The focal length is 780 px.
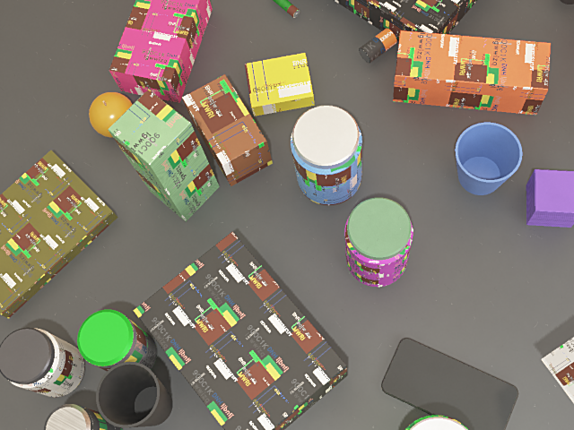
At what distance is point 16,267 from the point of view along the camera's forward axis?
3.425ft

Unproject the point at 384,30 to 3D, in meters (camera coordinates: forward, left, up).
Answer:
(1.122, -0.139, 0.265)

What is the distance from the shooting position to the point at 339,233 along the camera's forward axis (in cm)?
104.7

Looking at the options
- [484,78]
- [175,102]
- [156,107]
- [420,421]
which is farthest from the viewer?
[175,102]

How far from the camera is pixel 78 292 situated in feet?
3.45

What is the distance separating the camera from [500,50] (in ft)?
3.40

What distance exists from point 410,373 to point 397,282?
0.12m

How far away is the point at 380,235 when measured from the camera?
0.90 meters

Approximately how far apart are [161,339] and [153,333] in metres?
0.01

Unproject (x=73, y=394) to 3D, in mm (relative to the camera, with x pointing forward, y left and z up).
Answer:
(1004, 273, -231)

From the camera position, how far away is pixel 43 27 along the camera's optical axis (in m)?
1.20

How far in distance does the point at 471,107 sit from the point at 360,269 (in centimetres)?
30.2

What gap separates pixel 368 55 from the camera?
110.9 cm

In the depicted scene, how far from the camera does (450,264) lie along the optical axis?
1019 millimetres

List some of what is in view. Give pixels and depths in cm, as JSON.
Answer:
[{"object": "jar", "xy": [378, 241], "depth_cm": 90.2}]

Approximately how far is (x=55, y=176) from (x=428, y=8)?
56.8 centimetres

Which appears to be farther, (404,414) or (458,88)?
(458,88)

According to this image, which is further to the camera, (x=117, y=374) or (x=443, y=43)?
(x=443, y=43)
